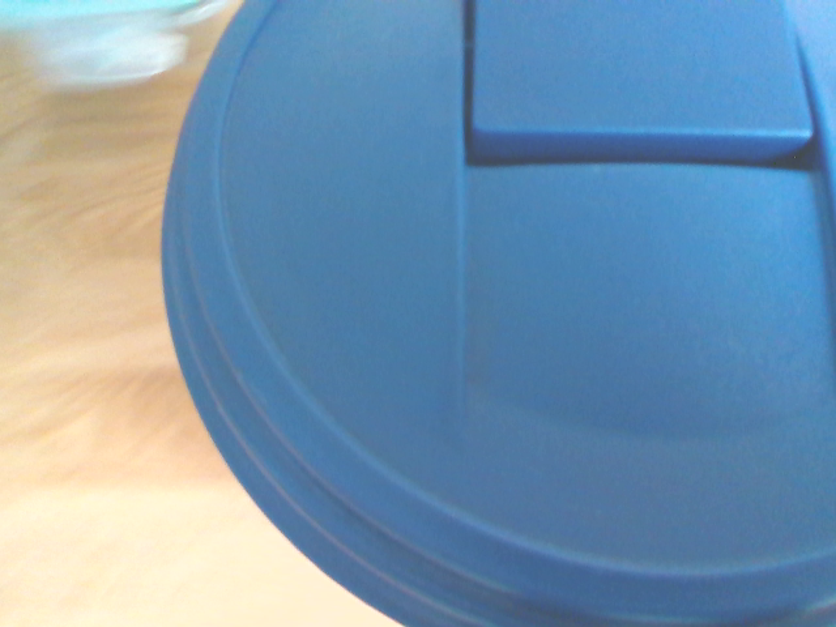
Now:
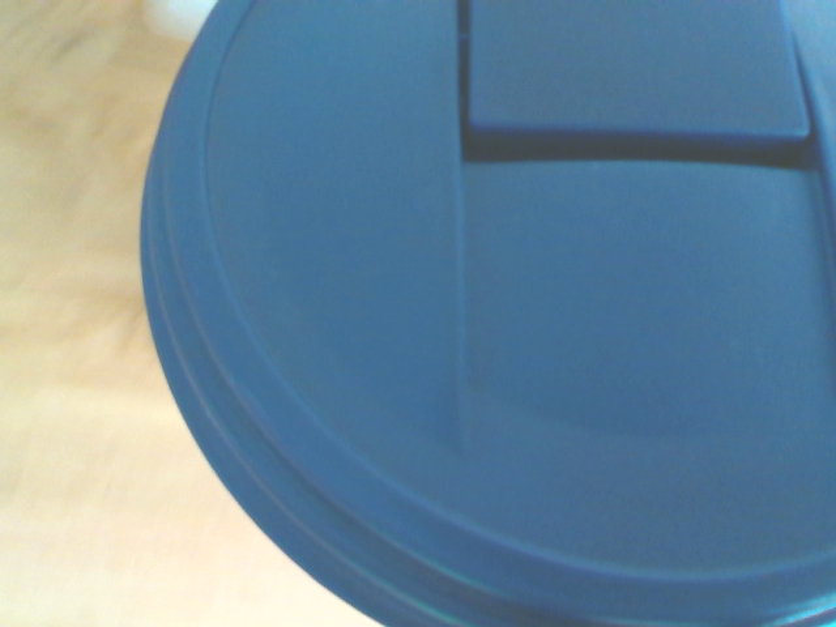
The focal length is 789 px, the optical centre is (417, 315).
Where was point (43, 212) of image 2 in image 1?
out of view
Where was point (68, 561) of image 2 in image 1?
out of view
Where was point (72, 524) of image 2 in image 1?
out of view
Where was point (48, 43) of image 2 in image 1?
out of view
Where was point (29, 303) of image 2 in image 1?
out of view
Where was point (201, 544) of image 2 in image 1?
out of view
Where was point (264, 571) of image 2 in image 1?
out of view
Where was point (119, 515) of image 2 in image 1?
out of view
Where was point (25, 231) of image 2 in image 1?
out of view
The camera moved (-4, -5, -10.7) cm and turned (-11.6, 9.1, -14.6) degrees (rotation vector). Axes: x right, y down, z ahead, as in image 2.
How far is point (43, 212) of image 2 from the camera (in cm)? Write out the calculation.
Match in image 1: out of view, so can't triangulate
Estimated depth ≈ 39.0 cm
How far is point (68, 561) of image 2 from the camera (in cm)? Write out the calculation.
Match in image 1: out of view, so can't triangulate
Estimated depth ≈ 37.5 cm
